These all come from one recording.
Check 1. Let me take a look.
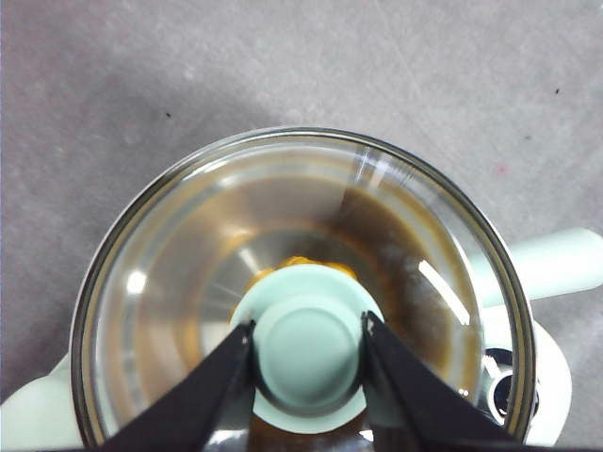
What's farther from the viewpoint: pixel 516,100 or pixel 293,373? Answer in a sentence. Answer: It's pixel 516,100.
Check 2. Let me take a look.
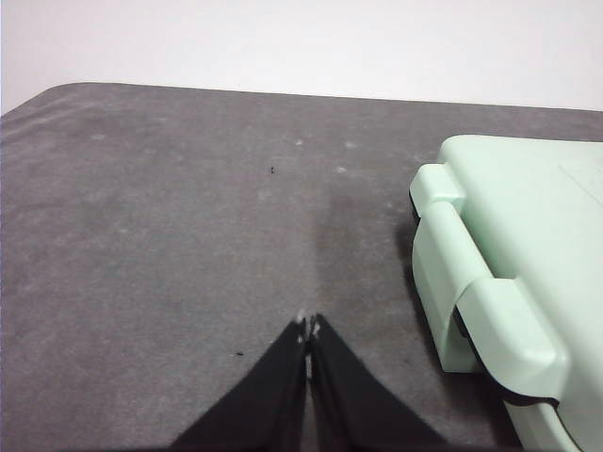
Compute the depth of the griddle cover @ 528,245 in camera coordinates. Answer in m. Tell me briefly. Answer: 0.212 meters, roughly.
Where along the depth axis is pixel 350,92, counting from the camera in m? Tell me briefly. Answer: Roughly 0.673 meters.
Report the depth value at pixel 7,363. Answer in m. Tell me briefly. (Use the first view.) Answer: Looks like 0.303 meters.
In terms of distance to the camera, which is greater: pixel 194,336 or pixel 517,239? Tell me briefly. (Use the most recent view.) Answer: Farther: pixel 194,336
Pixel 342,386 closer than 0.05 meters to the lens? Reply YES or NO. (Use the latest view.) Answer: NO.
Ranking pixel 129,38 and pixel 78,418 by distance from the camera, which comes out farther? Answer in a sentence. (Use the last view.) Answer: The farther one is pixel 129,38.
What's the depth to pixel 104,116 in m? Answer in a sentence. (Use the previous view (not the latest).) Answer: The camera is 0.344 meters from pixel 104,116.
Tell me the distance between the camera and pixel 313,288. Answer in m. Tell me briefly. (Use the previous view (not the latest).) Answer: Close to 0.117 meters.
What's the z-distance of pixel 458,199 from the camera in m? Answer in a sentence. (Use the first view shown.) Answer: Its depth is about 0.164 meters.
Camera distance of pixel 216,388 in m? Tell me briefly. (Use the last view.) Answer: Roughly 0.234 meters from the viewpoint.
